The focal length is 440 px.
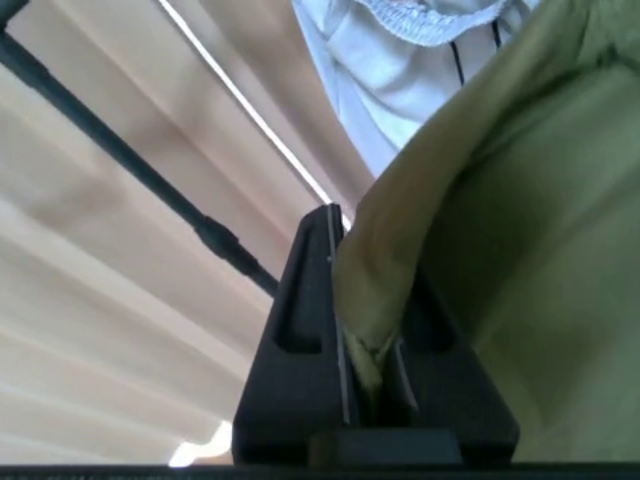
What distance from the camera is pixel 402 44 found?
1.520 ft

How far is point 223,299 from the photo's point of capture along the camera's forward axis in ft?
2.882

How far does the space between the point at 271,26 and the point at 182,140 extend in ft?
0.680

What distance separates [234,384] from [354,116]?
804 millimetres

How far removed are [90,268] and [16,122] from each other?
275mm

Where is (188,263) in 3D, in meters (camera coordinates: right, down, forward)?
(-0.240, 0.042, 0.784)

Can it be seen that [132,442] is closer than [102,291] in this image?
No

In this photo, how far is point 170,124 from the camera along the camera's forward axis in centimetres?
61.6

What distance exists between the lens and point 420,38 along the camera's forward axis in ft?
1.278

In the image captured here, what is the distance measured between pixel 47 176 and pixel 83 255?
0.159 meters

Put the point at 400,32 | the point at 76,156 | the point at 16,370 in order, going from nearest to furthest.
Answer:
the point at 400,32 → the point at 76,156 → the point at 16,370

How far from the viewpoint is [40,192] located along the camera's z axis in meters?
0.620

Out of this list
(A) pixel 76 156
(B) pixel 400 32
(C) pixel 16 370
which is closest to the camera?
(B) pixel 400 32

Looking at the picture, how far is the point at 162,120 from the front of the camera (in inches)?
24.02

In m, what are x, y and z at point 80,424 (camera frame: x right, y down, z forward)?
(-0.566, 0.437, 1.002)

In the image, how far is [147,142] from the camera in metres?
0.626

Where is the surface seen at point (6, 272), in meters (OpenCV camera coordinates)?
(-0.511, 0.053, 0.688)

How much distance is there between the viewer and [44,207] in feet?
2.088

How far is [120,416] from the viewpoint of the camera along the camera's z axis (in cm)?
103.2

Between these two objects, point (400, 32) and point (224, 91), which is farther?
point (224, 91)

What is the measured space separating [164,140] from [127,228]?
167mm

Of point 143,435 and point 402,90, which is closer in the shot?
point 402,90

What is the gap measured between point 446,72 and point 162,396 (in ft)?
3.112
